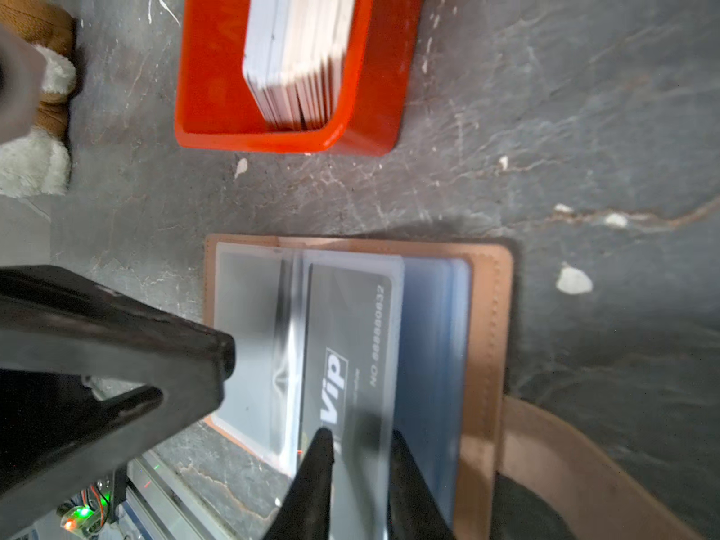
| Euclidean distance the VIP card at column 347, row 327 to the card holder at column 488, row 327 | 0.047 m. |
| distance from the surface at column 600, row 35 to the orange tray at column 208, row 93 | 0.138 m. |
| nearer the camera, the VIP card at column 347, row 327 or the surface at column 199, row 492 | The VIP card at column 347, row 327. |
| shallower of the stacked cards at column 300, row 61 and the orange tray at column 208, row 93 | The stacked cards. |
